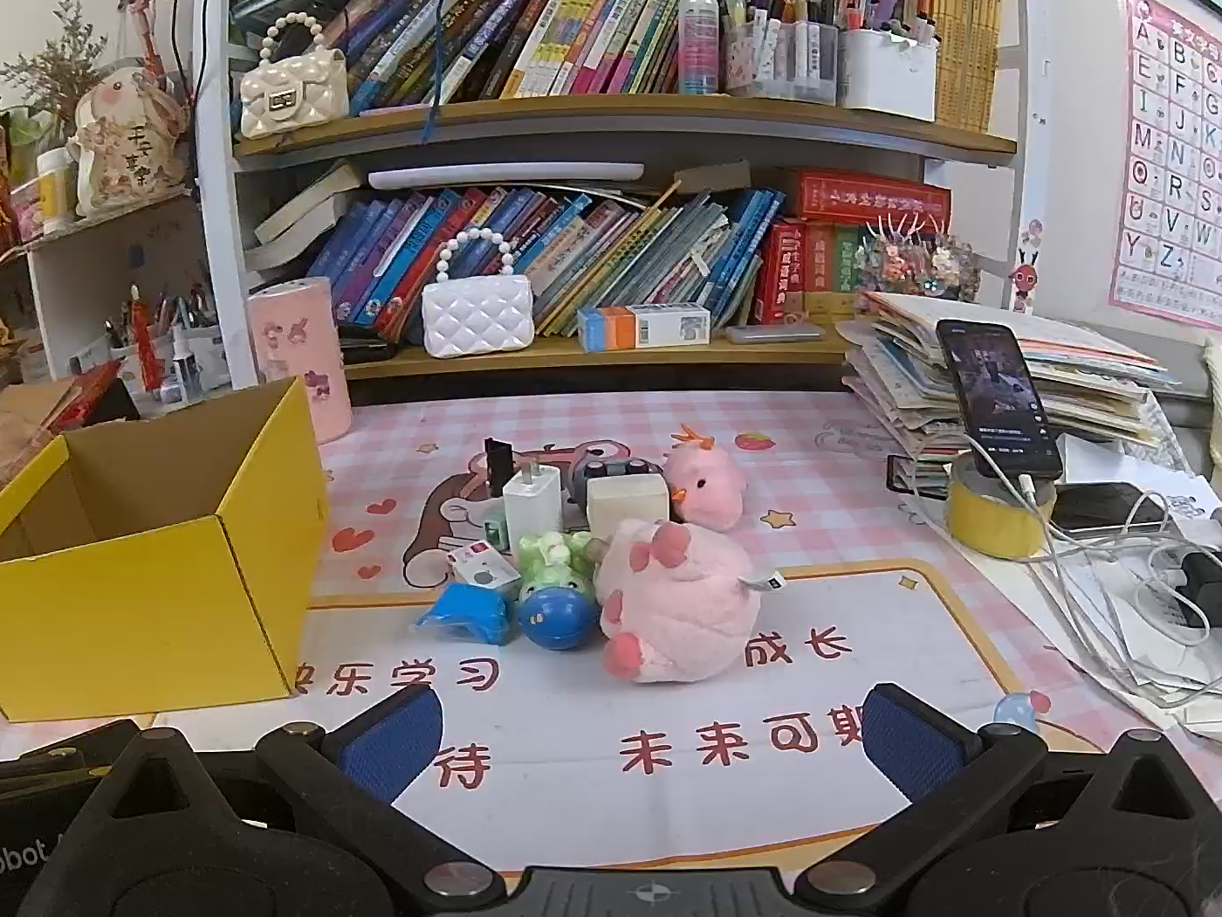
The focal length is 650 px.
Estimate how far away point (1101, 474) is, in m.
0.513
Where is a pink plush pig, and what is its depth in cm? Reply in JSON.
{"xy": [679, 614], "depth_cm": 31.1}
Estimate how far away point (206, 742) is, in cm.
28.4
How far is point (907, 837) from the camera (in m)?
0.062
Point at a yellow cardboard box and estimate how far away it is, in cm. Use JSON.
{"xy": [146, 562], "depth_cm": 25.3}
